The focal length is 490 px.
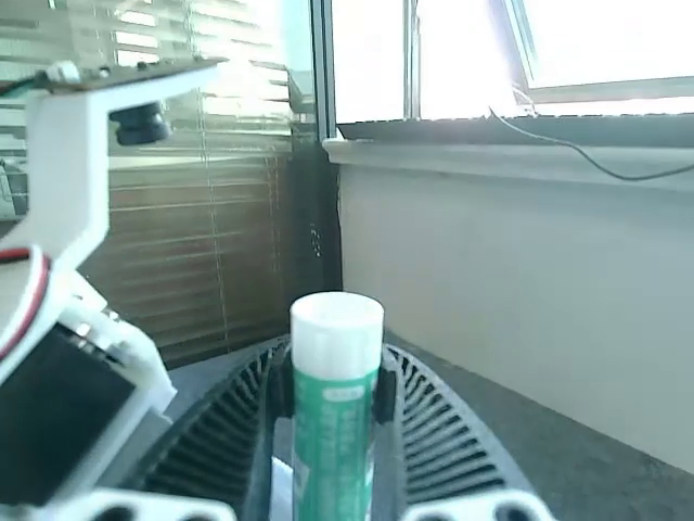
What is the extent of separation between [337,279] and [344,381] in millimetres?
679

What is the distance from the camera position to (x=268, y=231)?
2.408 feet

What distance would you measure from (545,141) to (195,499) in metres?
0.404

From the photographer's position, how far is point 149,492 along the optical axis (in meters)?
0.078

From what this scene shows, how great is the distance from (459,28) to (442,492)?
792 mm

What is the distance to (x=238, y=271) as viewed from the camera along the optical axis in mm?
721

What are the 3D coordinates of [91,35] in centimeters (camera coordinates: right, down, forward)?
(-30.5, -25.6, 55.6)

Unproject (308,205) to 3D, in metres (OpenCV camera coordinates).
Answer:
(-0.080, -0.085, 0.756)

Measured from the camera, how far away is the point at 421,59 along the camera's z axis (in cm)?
74.3

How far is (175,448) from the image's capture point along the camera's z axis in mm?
86

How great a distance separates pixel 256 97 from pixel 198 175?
0.133 metres

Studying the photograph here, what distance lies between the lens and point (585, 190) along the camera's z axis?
431 millimetres

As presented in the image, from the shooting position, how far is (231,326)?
28.78 inches

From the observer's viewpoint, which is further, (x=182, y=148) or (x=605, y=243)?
(x=182, y=148)

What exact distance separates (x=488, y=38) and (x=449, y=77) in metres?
0.085

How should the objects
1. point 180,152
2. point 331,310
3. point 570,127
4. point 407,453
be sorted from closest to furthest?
point 407,453 → point 331,310 → point 570,127 → point 180,152

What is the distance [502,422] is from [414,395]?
0.440 m

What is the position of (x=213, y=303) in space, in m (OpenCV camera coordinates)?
(-0.213, 0.061, 0.707)

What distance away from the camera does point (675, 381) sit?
414 mm

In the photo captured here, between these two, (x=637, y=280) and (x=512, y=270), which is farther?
(x=512, y=270)

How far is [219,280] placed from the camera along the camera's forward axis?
27.75 inches

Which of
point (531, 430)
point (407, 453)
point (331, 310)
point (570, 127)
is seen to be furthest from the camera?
point (531, 430)

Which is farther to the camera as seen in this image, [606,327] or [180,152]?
[180,152]
